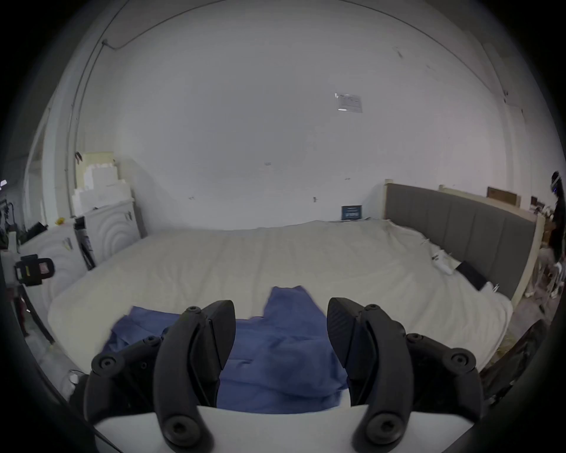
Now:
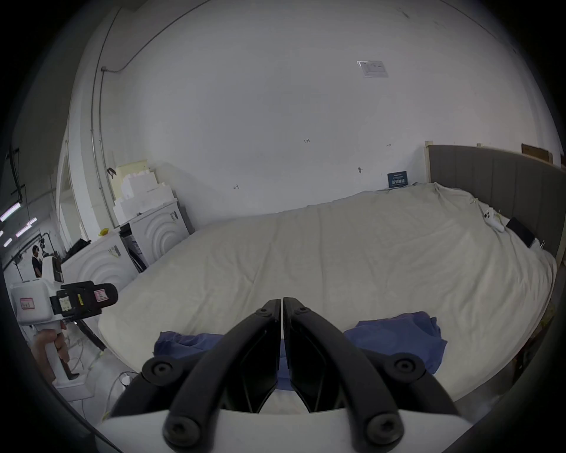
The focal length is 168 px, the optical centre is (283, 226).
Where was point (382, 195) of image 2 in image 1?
[332, 226]
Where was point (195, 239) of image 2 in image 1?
[144, 244]
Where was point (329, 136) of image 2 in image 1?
[290, 162]
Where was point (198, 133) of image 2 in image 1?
[167, 136]
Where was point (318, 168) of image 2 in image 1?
[274, 192]
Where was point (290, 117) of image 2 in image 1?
[257, 138]
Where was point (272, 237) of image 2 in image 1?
[215, 256]
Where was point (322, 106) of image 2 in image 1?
[290, 132]
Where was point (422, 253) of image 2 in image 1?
[357, 292]
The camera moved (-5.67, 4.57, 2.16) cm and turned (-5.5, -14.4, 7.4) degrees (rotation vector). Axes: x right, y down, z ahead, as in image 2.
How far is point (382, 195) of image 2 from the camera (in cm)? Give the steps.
Same point in image 1: (332, 226)
Lens distortion: too large to triangulate
Depth by eye: about 95.4 cm
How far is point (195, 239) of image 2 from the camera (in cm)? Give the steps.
Same point in image 1: (144, 244)
Lens distortion: too large to triangulate
Depth by eye: about 111.4 cm
